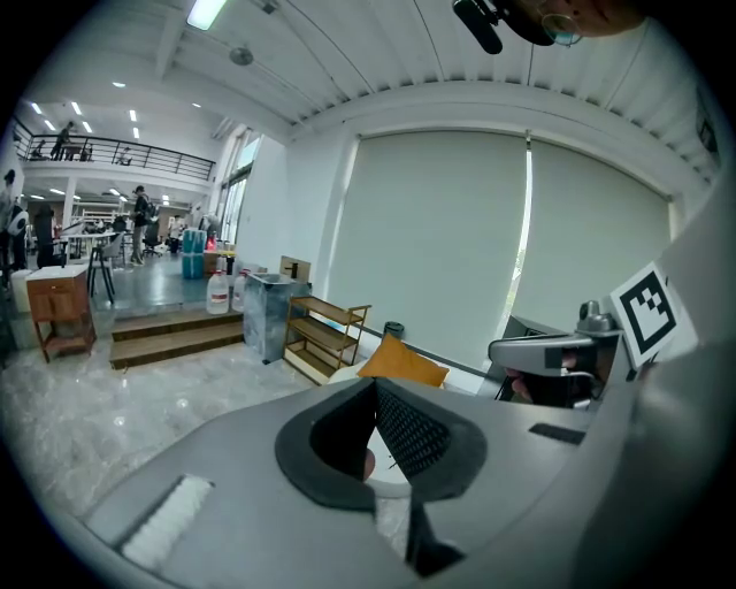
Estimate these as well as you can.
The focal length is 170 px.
Input: please estimate depth for the spot at pixel [238, 199]
In meters, please.
Output: 3.45 meters
Input: Looking at this photo, what's the depth of the spot at pixel [239, 403]? In meters, please.
Output: 0.96 meters
Input: Give me the range from the camera to the spot at pixel [224, 201]. In meters, please.
Output: 3.97 meters
Input: For this image, is the camera closer to the spot at pixel [529, 267] or not, when compared with the spot at pixel [329, 260]?
Output: Yep
Input: Please report the distance between the lens and the spot at pixel [504, 215]. In meters, please.
Output: 1.11 meters
